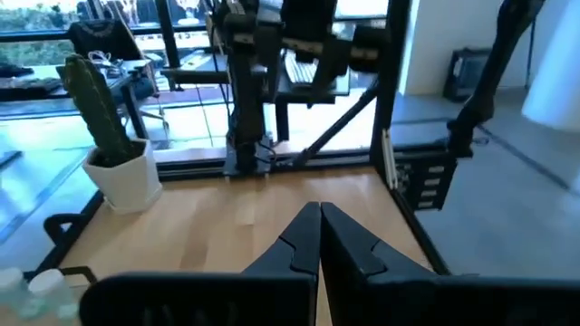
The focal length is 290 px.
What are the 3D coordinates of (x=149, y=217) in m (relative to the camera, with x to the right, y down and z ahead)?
(-0.337, 0.122, 0.685)

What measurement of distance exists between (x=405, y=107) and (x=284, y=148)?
2.796 metres

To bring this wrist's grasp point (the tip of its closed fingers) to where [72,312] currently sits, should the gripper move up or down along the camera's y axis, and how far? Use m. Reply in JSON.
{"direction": "down", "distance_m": 0.148}

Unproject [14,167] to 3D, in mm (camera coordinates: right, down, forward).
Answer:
(-2386, 20, 2492)

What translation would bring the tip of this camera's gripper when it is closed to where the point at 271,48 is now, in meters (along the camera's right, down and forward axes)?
(-0.034, -0.153, 0.224)

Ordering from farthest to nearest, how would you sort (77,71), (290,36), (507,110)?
(507,110), (77,71), (290,36)

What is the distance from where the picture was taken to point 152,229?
65.0cm

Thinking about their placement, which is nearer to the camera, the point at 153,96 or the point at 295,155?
the point at 295,155

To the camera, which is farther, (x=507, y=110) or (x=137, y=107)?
(x=507, y=110)

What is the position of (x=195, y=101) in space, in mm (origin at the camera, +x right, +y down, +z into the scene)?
(-1091, -716, 3278)

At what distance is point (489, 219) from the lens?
177.9cm

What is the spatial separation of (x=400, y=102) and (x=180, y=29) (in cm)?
283.3

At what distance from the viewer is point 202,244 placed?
0.612 m

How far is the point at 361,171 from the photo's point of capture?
0.815m

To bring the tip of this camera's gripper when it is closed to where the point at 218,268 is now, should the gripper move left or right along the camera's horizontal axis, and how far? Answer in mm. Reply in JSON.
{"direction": "left", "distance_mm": 151}

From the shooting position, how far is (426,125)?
113.90 inches

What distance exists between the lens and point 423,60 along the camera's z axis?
11.010 feet

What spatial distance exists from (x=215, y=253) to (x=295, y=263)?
0.572 metres

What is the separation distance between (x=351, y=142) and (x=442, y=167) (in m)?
0.275

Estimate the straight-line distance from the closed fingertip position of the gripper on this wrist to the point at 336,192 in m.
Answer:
0.641

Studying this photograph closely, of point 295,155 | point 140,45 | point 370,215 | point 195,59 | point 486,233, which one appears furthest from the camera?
point 140,45

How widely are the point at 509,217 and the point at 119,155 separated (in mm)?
2091

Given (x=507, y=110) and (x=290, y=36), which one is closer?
(x=290, y=36)

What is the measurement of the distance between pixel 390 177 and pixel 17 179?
116.04 inches

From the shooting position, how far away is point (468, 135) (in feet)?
2.665

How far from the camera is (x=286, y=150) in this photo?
0.882 metres

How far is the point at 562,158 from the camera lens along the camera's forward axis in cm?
233.6
